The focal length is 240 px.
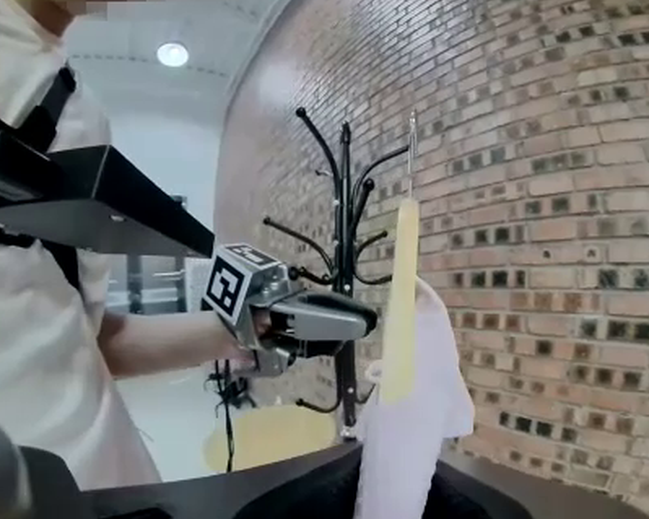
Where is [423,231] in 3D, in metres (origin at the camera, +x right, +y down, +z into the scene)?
(0.348, -0.110, 0.838)

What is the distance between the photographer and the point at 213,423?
2.480 metres

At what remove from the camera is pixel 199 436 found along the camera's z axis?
2.231 m

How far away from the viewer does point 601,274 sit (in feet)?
1.153

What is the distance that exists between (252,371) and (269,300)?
0.111 m

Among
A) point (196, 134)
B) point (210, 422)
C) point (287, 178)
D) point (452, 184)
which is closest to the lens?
point (452, 184)

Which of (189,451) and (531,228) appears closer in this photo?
(531,228)

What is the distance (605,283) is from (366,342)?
93.6 centimetres

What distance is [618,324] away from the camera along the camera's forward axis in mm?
293

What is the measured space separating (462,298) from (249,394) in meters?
3.212

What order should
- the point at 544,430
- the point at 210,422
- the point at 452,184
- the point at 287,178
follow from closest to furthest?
the point at 544,430 < the point at 452,184 < the point at 287,178 < the point at 210,422

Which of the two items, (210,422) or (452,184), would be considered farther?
(210,422)

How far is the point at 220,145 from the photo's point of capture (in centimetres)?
483.9

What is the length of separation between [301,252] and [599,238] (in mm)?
1502

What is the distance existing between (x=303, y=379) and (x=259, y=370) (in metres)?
1.499

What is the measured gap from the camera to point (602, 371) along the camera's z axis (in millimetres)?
300

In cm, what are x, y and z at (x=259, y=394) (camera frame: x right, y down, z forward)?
(-82.8, 151.4, 261.8)

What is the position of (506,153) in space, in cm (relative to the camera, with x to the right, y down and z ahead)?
(51.1, -34.9, 59.5)

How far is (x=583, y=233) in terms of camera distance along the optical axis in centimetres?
40.0

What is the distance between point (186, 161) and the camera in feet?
15.010

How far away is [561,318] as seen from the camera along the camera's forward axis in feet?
1.374

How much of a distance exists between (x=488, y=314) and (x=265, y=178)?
7.308 ft

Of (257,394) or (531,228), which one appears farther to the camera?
(257,394)
